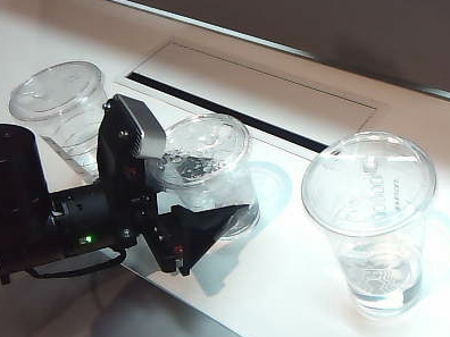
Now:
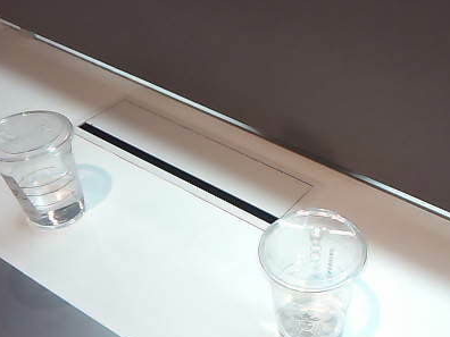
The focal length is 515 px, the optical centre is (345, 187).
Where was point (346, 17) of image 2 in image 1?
out of view
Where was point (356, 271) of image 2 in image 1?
[424, 203]
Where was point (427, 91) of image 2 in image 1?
out of view
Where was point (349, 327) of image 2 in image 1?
[429, 269]
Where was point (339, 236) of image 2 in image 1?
[400, 163]
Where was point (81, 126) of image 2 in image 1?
[128, 76]
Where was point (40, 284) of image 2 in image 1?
hidden
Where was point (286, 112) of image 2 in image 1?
[336, 26]
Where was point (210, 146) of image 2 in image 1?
[261, 80]
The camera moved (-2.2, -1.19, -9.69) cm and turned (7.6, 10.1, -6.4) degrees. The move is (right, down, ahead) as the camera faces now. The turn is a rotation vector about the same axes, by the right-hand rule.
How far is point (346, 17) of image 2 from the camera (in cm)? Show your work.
In image 1: out of view, so can't triangulate
Estimated depth ≈ 58.1 cm
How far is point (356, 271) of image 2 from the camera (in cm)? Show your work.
In image 1: (424, 203)
Lens distortion: small
Without the rotation = (424, 203) rotated by (-7.6, -10.1, 6.4) degrees = (327, 275)
Parallax in x = 327 - 356 = -29 px
Pixels from centre = 327 - 345 = -18 px
Depth = (focal length · move right - pixels from centre · move ahead) / parallax = (515 · (-2.2) - (-18) · (-9.69)) / (-29) = (-1133 - 174.42) / (-29) = -1307.42 / (-29) = 45.1 cm
